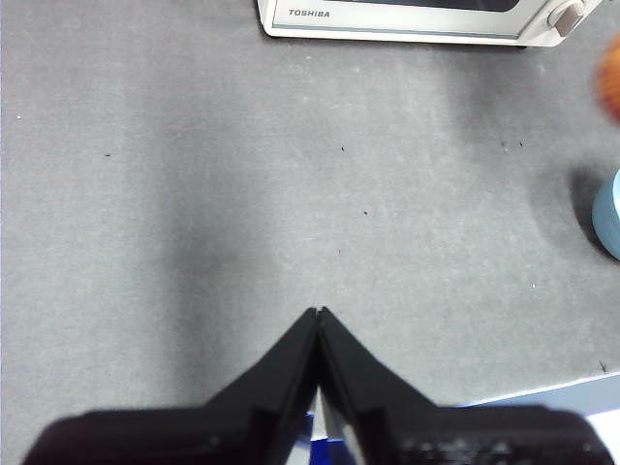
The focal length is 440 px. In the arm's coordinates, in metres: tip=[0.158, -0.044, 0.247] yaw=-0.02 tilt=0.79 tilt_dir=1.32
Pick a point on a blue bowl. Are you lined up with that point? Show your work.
Blue bowl: pixel (605, 210)
Going straight down, the gripper lands at: (248, 395)
Gap right in the picture ≈ 0.348 m
Gap up in the picture ≈ 0.175 m
Picture right, in the arm's axes = (cos(yaw), sin(yaw)) = (cos(-0.02), sin(-0.02)) = (1.000, -0.020)
Picture up, in the arm's axes = (-sin(yaw), cos(yaw)) = (0.020, 1.000)
Move = gap right * picture right + gap up * picture up = 0.348 * (1.000, -0.020) + 0.175 * (0.020, 1.000) = (0.351, 0.168) m
New position = tip + move = (0.158, -0.044) + (0.351, 0.168) = (0.509, 0.124) m
Distance to move = sqrt(0.351^2 + 0.168^2) = 0.389 m
Lined up (within 0.02 m)? 0.389 >= 0.02, so no
